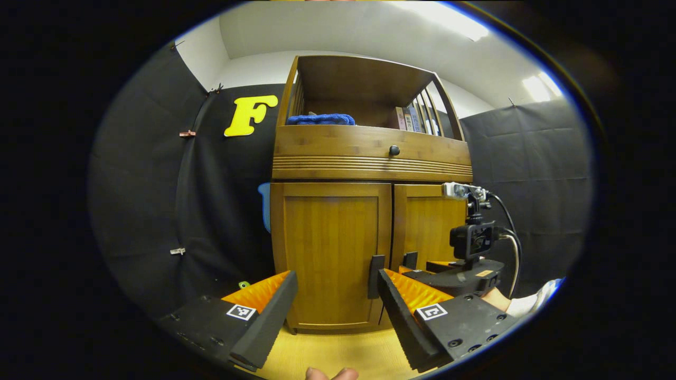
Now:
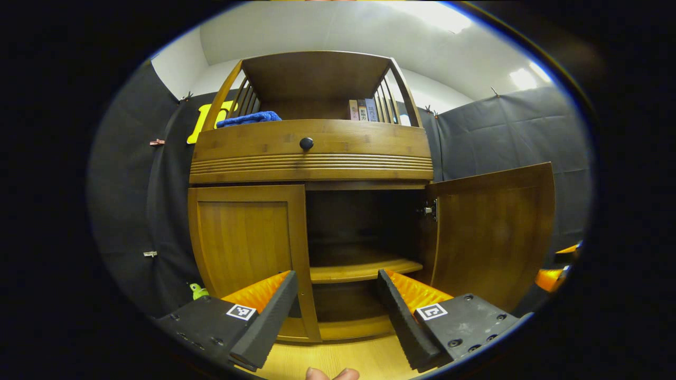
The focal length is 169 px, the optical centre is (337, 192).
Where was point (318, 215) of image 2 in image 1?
hidden
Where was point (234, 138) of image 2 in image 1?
[322, 137]
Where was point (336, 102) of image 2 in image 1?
[378, 107]
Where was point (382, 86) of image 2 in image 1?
[423, 95]
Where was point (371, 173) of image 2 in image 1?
[436, 177]
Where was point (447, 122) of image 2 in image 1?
[467, 127]
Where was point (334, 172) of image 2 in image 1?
[412, 174]
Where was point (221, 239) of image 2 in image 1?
[308, 232]
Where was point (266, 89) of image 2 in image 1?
[314, 89]
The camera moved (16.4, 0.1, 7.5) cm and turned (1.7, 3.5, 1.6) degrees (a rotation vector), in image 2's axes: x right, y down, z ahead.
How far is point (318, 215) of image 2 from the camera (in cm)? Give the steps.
In image 1: hidden, so can't triangulate
Depth ≈ 60.6 cm
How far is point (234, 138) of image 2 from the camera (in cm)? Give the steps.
In image 1: (322, 137)
Lens distortion: too large to triangulate
Depth ≈ 30.1 cm
